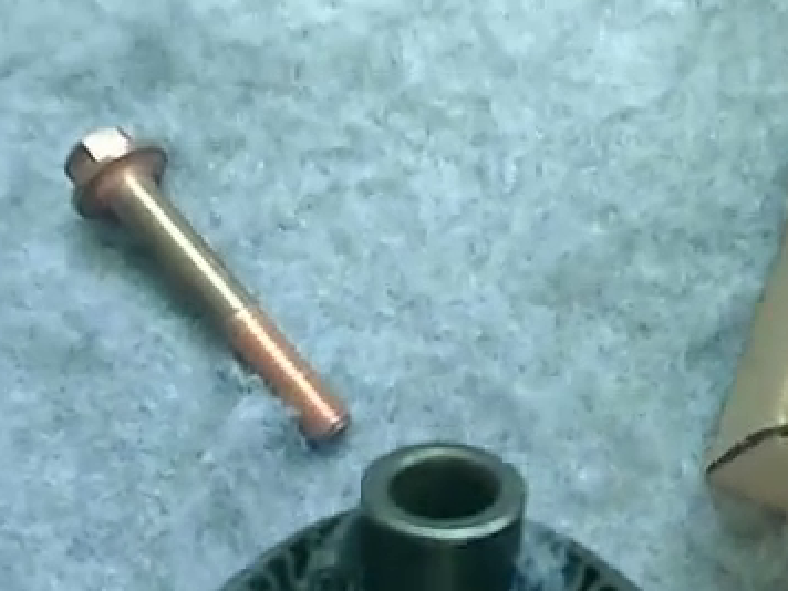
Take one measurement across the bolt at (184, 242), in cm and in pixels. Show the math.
Real span ≈ 6.4 cm
Edges: (80, 140), (318, 375)
Apparent span = sqrt((318 - 80)^2 + (375 - 140)^2) = 334 px
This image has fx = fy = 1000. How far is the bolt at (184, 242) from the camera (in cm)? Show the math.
Distance = focal length * real span / apparent span = 1000 * 6.4 / 334 = 19.2 cm
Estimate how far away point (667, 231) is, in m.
0.207
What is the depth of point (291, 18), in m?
0.217
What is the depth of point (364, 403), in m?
0.197
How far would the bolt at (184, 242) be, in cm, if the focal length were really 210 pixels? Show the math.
Distance = focal length * real span / apparent span = 210 * 6.4 / 334 = 4.0 cm
